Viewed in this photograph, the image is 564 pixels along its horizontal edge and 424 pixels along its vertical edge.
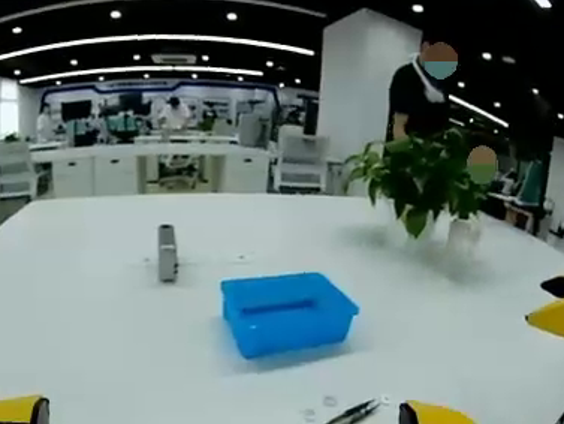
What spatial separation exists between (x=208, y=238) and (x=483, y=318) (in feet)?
2.09

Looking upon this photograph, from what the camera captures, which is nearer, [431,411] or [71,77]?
[431,411]

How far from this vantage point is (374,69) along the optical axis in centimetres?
298.6

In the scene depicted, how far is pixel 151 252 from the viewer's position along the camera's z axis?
2.029 ft

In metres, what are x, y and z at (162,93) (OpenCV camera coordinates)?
(-2.054, -2.192, 5.131)

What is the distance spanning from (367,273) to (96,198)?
35.94 inches

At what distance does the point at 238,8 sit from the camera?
3.61m

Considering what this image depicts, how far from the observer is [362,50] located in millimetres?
3048

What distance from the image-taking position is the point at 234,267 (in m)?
0.60

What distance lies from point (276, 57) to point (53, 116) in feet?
14.01

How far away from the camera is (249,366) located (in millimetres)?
350

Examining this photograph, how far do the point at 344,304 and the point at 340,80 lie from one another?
3591mm

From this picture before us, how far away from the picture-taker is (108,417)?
23.1 cm

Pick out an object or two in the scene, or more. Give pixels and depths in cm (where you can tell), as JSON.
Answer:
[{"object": "blue container", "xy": [289, 315]}, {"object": "white table", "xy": [106, 357], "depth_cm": 31.4}]

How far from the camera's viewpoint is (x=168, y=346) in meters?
0.36

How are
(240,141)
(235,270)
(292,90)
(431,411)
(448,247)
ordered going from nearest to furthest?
(431,411)
(235,270)
(448,247)
(240,141)
(292,90)

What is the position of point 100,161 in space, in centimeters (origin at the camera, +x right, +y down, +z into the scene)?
(-152.7, -48.1, 237.6)

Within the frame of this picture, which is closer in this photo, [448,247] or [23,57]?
[448,247]
